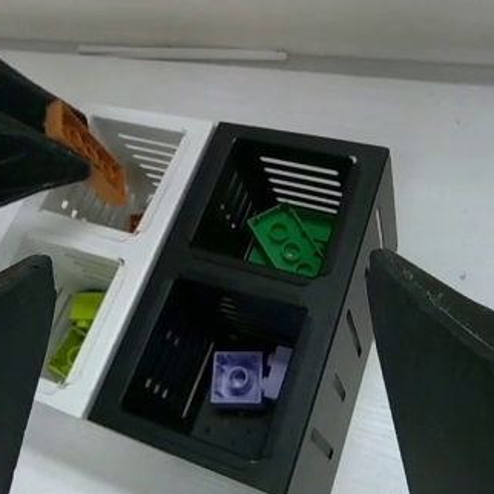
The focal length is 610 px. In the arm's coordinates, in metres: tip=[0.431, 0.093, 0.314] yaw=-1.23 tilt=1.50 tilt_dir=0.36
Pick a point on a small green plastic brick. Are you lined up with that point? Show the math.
Small green plastic brick: at (284, 240)
Spot straight below the gripper: (316, 436)
Gap right in the image ~ -0.015 m
Gap up in the image ~ 0.132 m
Image right, in the arm's axes = (cos(yaw), sin(yaw)) = (cos(-1.23), sin(-1.23)) = (0.334, -0.942)
Image up, in the arm's axes = (-sin(yaw), cos(yaw)) = (0.942, 0.334)
Move = gap right * image right + gap up * image up = -0.015 * (0.334, -0.942) + 0.132 * (0.942, 0.334) = (0.119, 0.058) m
New position = tip + move = (0.431, 0.093) + (0.119, 0.058) = (0.550, 0.151) m
Distance to move = sqrt(0.119**2 + 0.058**2) = 0.132 m
Lined up (within 0.02 m)? 0.132 >= 0.02, so no
